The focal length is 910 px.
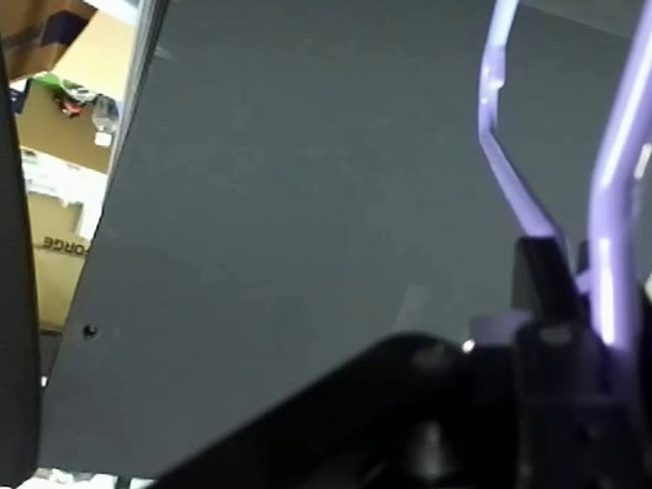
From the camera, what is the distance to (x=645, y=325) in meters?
0.131

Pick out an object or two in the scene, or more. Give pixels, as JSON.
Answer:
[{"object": "brown box", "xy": [56, 288]}]

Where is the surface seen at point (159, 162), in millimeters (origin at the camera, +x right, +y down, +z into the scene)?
(-108, -55, 608)

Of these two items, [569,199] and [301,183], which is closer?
[301,183]

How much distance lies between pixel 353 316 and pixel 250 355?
81 millimetres

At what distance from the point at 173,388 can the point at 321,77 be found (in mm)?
250

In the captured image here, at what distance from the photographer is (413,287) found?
0.692 m

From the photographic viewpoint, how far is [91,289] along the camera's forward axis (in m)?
0.633

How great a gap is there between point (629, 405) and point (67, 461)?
625 mm

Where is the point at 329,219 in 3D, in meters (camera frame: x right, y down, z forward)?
(0.003, -0.018, 0.651)

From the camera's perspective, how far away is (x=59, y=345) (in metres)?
0.652

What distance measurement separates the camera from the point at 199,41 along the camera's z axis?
0.579 metres

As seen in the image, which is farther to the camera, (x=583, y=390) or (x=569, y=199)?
(x=569, y=199)

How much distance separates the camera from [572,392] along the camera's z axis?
4.21 inches

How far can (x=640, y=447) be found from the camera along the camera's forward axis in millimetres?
95

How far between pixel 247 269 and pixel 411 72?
0.594 feet

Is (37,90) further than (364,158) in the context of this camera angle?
Yes

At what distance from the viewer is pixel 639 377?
4.92 inches
